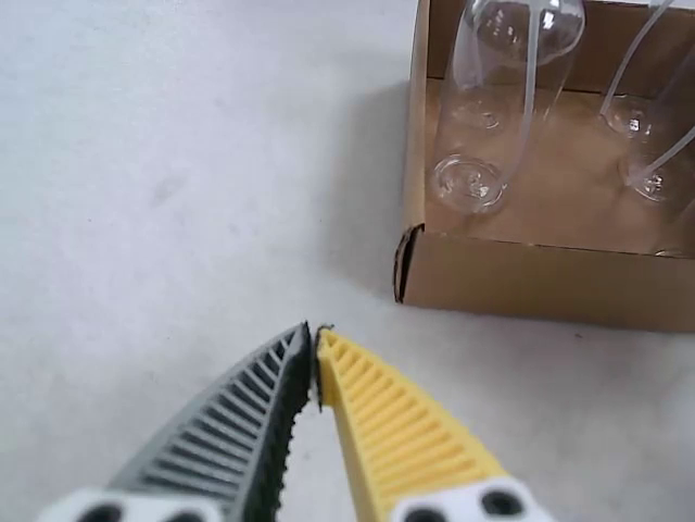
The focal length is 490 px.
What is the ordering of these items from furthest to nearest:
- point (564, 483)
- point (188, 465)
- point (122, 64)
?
point (122, 64), point (564, 483), point (188, 465)

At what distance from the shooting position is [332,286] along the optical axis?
0.702 feet

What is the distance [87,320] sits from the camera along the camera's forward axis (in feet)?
0.671

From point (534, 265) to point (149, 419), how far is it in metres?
0.148

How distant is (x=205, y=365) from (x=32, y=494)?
0.069 metres

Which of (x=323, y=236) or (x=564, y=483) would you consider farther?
(x=323, y=236)

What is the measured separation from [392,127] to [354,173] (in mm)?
43

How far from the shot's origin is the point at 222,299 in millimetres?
210

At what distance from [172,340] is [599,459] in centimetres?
16.5

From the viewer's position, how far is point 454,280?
0.181 meters

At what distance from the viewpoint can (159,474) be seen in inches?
3.19

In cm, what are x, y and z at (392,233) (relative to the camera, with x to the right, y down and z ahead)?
(2.0, -1.3, 23.2)

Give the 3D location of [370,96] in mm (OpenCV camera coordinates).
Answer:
(13, -99, 294)

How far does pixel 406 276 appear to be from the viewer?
18.4 cm

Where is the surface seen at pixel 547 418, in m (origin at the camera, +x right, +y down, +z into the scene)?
(0.072, 0.057, 0.180)

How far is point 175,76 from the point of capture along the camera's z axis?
30.8cm

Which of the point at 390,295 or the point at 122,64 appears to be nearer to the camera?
the point at 390,295

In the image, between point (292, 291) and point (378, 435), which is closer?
point (378, 435)

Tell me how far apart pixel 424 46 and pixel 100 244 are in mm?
172

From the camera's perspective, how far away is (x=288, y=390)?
10.7 cm

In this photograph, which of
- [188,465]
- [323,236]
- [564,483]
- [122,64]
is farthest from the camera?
[122,64]

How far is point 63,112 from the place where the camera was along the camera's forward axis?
0.940ft

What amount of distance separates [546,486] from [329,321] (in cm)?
9.8
